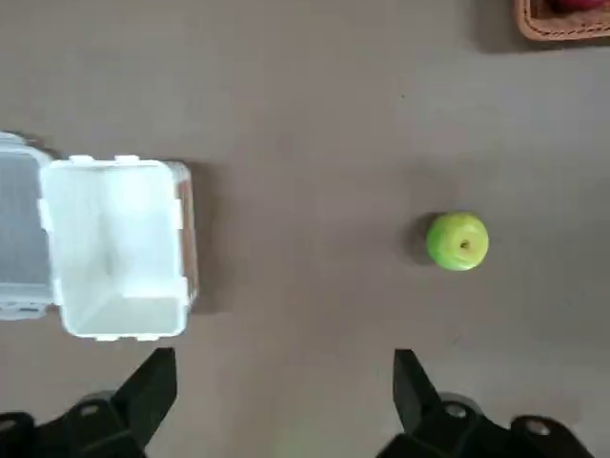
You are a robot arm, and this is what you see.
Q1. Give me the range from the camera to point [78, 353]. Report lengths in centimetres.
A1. 57.6 cm.

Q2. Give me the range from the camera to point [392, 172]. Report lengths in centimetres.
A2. 53.0 cm.

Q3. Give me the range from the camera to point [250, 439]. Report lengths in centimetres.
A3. 62.9 cm.

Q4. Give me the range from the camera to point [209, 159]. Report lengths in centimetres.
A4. 51.4 cm.

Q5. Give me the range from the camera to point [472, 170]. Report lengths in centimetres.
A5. 53.5 cm.

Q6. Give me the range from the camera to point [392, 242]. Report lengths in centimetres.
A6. 55.6 cm.

